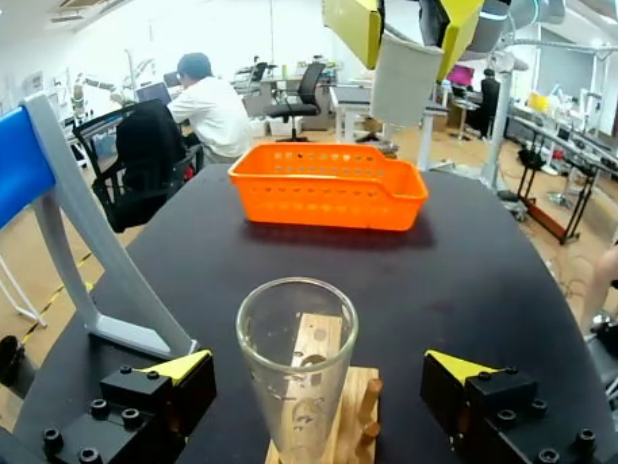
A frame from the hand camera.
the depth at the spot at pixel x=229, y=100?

1597 millimeters.

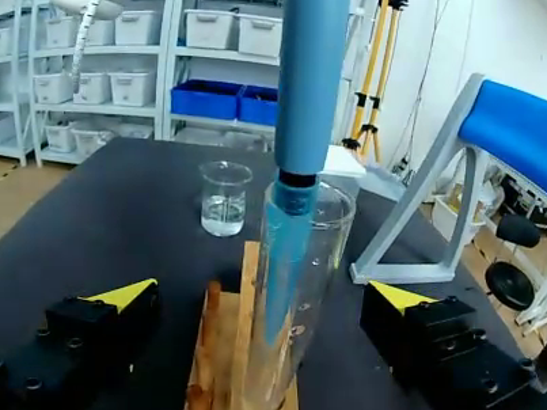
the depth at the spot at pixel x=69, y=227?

320 millimeters.

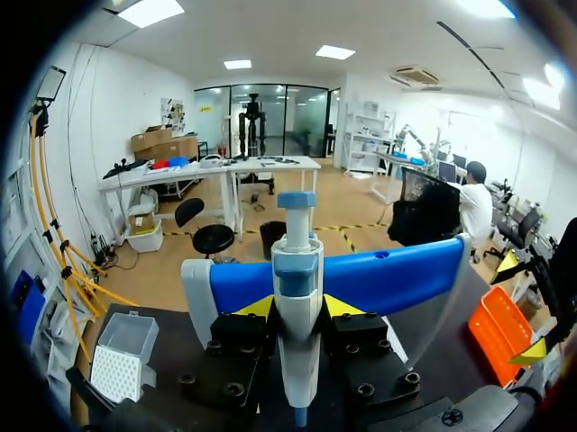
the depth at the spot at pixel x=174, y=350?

255 millimeters.

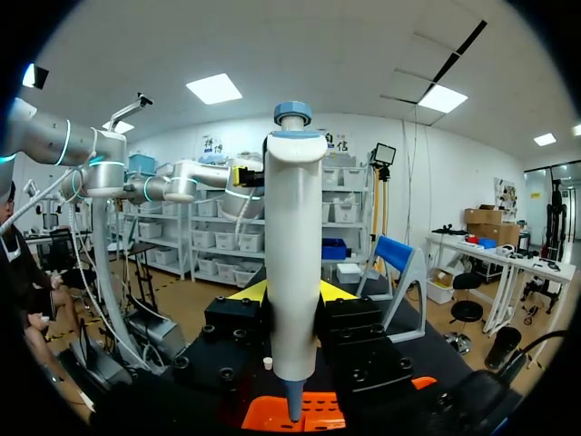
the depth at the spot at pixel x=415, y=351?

320 millimeters.

